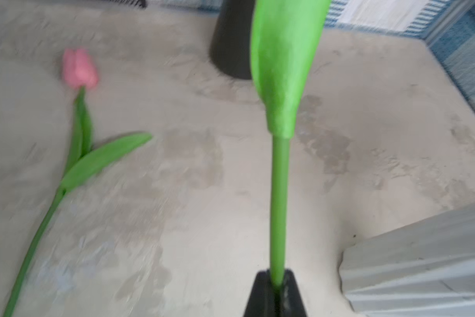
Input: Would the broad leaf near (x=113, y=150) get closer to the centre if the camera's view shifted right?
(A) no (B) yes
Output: A
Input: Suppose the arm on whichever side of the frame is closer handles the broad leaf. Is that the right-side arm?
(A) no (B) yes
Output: A
